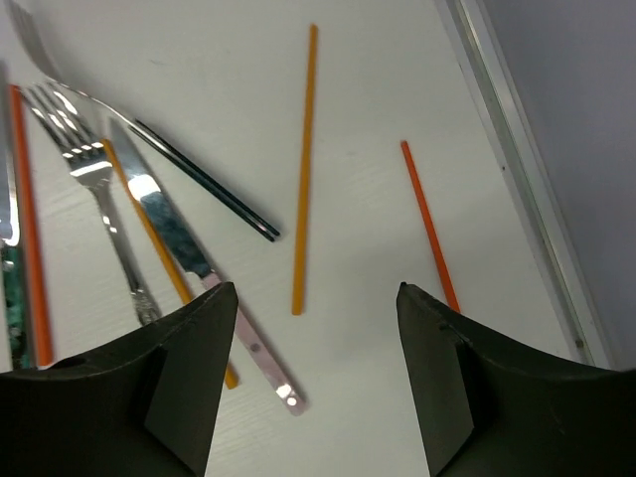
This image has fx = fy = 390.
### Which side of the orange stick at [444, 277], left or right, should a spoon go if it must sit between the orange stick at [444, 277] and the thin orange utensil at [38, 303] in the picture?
left

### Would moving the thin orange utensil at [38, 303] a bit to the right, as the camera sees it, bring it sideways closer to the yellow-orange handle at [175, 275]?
yes

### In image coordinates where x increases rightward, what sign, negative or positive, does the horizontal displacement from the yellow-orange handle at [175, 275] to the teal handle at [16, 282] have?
negative

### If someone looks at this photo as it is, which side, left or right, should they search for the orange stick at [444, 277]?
right

